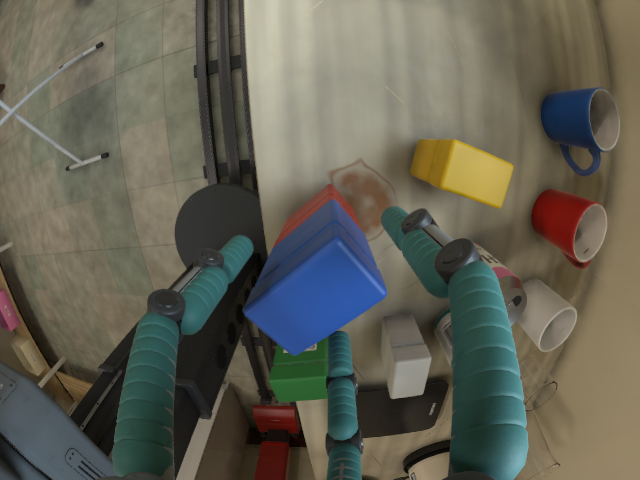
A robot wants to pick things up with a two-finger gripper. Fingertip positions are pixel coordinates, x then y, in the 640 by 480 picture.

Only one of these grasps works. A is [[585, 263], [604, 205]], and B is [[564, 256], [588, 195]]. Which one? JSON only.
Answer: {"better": "B", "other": "misses"}

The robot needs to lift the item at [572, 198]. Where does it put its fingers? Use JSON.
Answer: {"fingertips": [[564, 256], [586, 194]]}

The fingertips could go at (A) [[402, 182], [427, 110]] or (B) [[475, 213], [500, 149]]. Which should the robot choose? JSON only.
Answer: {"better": "B", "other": "misses"}

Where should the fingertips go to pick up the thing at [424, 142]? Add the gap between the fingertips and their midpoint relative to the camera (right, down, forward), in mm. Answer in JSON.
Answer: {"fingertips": [[454, 203], [473, 139]], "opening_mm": 68, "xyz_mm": [141, -67, 243]}

